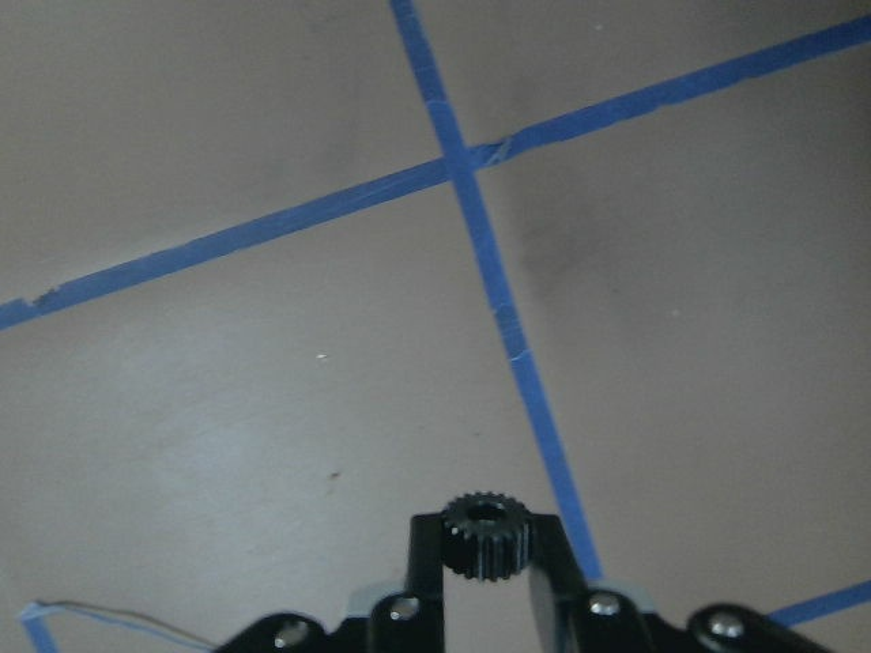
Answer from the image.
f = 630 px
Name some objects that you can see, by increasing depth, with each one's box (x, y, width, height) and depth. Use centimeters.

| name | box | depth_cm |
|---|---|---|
| blue tape | [0, 15, 871, 316] | 25.9 |
| blue tape | [391, 0, 211, 578] | 26.1 |
| blue tape | [769, 580, 102, 47] | 29.1 |

